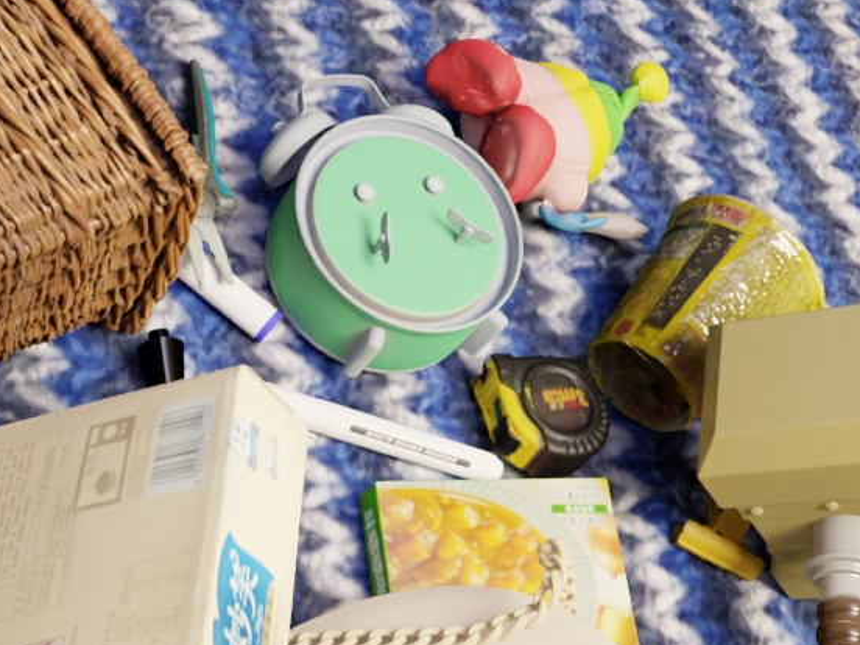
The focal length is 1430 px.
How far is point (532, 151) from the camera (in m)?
0.750
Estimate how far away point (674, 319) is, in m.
0.730
